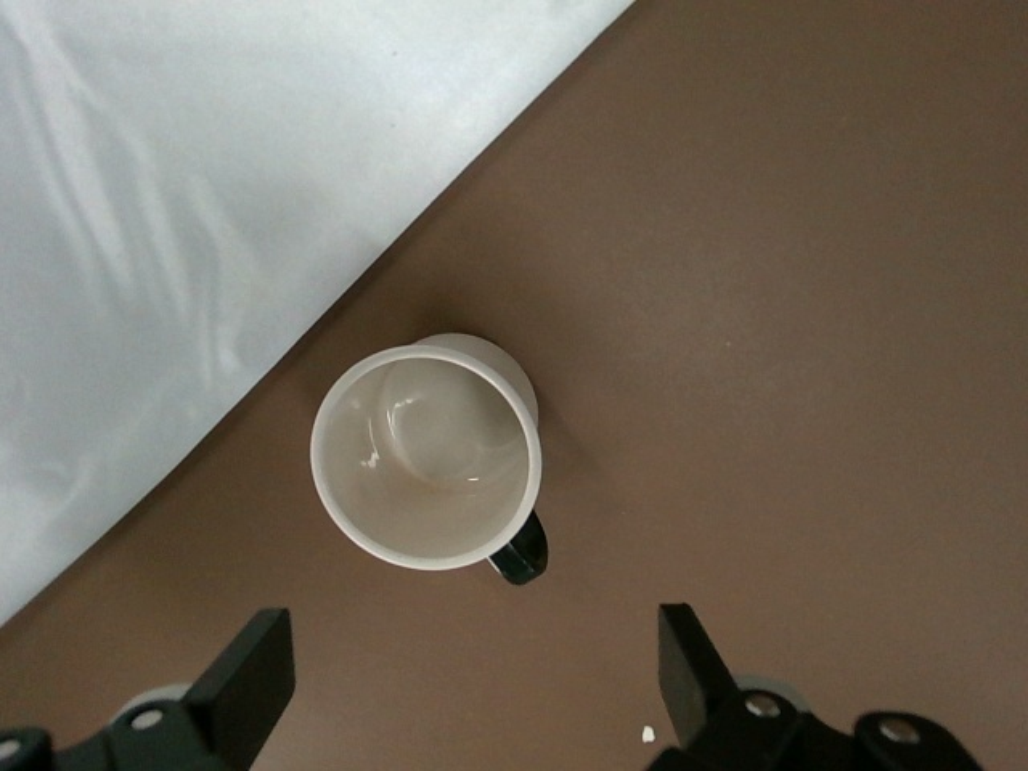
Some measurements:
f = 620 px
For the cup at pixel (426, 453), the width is 0.094 metres.
